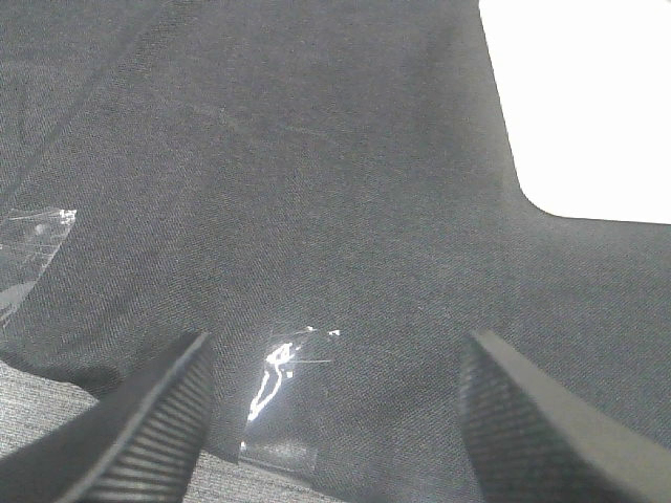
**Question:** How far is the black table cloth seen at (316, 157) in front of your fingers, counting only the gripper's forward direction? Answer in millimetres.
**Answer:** 334 mm

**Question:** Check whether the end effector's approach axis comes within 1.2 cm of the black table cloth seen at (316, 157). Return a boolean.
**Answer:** false

